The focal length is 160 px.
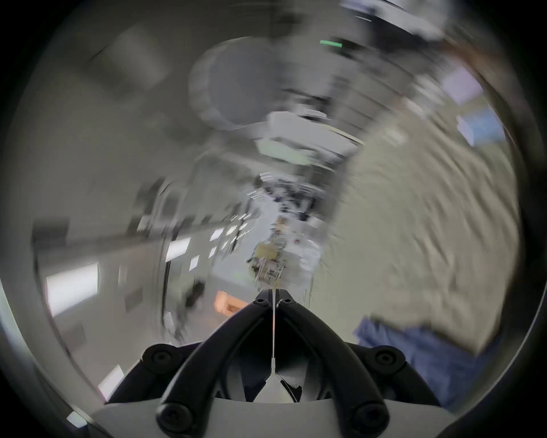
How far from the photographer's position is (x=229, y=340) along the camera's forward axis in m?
0.057

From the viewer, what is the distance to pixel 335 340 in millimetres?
56

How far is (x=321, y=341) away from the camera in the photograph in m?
0.057
